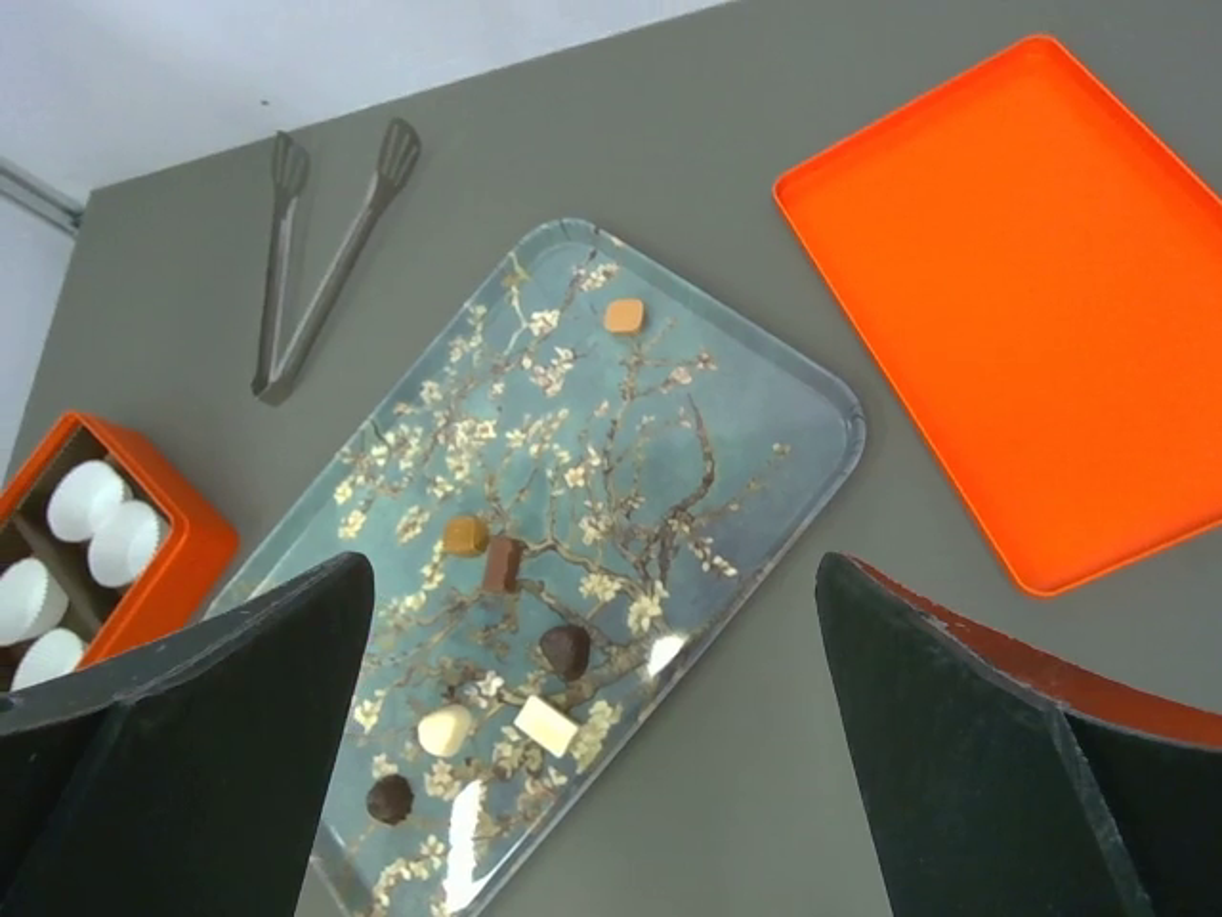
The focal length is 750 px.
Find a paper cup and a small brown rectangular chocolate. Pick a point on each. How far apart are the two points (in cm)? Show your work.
Paper cup: at (31, 597), depth ≈ 64.0 cm
Small brown rectangular chocolate: at (503, 564), depth ≈ 48.6 cm
Gap across the image ≈ 43.5 cm
Depth gap = 64.0 − 48.6 = 15.4 cm
Distance = √(gap across the image² + depth gap²) = √(43.5² + 15.4²) = 46.1 cm
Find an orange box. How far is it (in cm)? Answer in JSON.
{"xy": [159, 602], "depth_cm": 56.7}
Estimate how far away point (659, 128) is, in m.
0.585
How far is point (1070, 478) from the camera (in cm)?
40.9
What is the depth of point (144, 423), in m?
0.690
